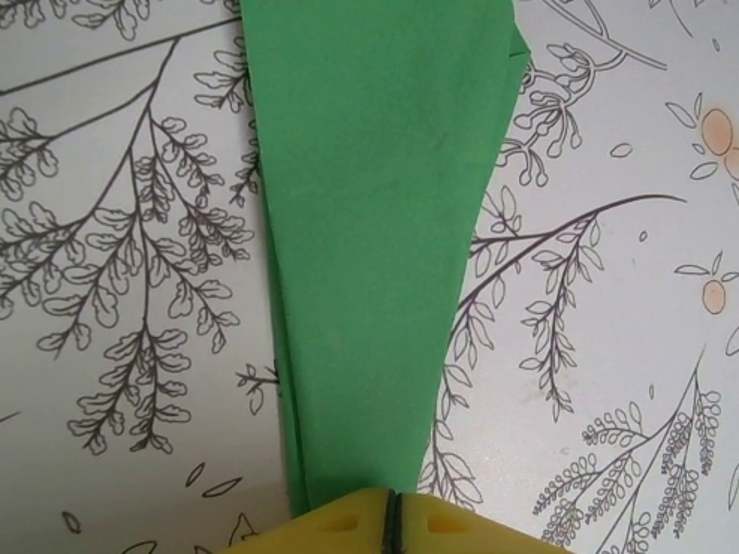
The image puts point [457, 249] at a depth of 4 inches.
The image puts the floral counter @ [675, 399] at a depth of 5 inches.
The image puts point [548, 241] at a depth of 5 inches.
The image puts point [29, 17] at a depth of 3 inches.
